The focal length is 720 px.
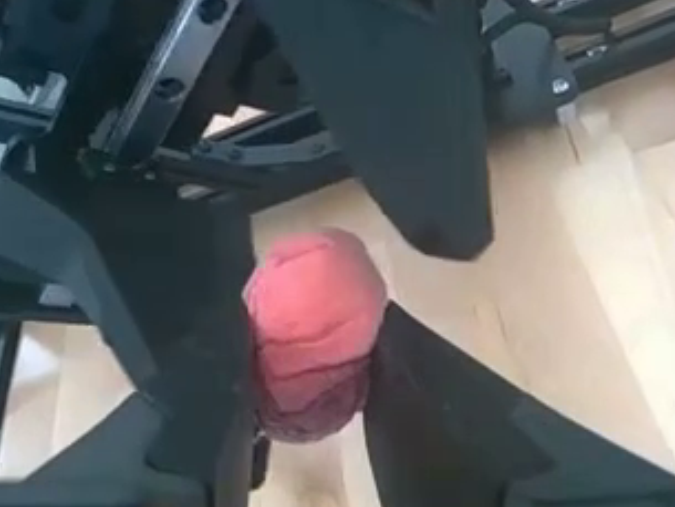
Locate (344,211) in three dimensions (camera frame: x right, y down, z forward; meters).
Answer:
(0.003, -0.027, 0.458)

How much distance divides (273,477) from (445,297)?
0.130m

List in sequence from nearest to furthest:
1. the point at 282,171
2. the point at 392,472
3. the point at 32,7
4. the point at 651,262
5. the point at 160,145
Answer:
the point at 392,472 → the point at 32,7 → the point at 160,145 → the point at 651,262 → the point at 282,171

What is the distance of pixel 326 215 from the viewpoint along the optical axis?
1.514ft

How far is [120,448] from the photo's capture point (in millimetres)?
62

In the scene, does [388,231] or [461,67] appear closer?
[461,67]

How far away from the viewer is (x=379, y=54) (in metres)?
0.092

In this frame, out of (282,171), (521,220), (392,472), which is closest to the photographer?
(392,472)

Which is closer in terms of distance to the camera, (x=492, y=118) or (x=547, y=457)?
(x=547, y=457)

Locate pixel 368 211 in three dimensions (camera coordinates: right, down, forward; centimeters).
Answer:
(1.8, -2.6, 45.1)

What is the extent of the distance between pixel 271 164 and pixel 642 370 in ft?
0.792

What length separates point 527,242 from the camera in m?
0.397

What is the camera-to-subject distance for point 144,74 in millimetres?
157

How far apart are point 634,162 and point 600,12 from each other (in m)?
0.108

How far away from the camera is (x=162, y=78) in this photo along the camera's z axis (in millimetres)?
157

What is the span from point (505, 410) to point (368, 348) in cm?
2.7

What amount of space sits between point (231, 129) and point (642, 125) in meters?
0.261

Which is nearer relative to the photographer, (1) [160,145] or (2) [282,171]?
(1) [160,145]

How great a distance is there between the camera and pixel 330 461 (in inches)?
14.29

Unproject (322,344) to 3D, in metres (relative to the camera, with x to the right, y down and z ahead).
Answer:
(-0.002, 0.012, 0.097)

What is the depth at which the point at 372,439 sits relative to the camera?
100 millimetres

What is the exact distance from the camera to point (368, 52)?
9.2 cm
